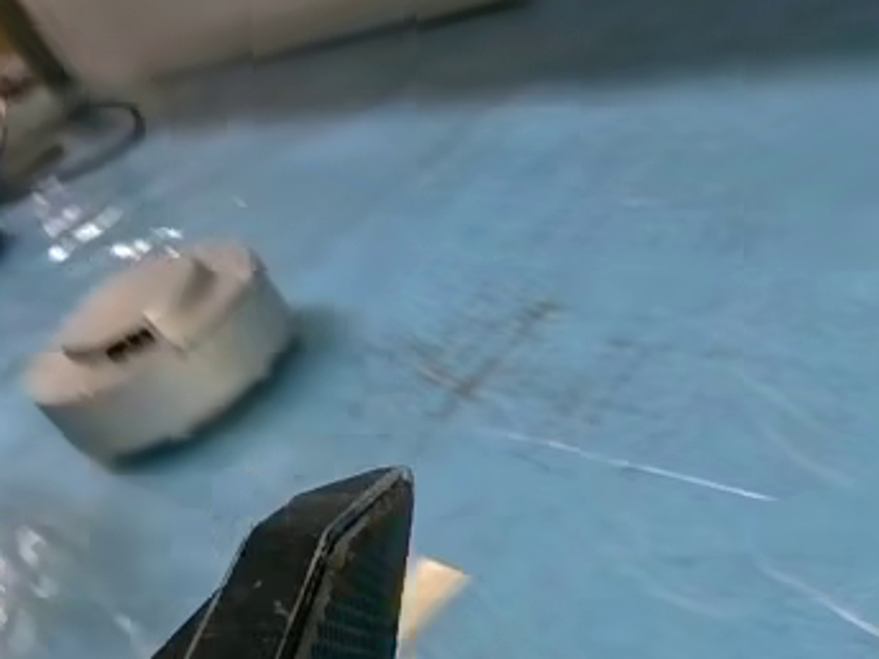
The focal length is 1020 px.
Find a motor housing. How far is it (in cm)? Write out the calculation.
Location: (159, 348)
Opposite edges: (52, 418), (272, 278)
Apparent size = sqrt((272 - 52)^2 + (418 - 278)^2) = 261 px
Physical size ≈ 8.4 cm
Distance from the camera = focal length * physical size / apparent size = 1020 * 8.4 / 261 = 32.8 cm
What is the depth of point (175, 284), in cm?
33.8
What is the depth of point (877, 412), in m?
0.22
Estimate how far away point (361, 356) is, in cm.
33.7
